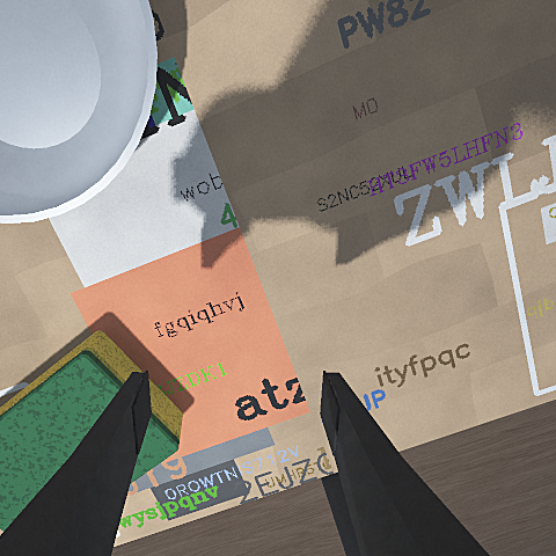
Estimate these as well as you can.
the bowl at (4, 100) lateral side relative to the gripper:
left
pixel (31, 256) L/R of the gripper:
left
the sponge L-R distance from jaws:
left by 85 mm
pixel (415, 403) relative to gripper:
right by 99 mm, down by 61 mm and forward by 79 mm
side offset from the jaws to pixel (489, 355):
right by 135 mm
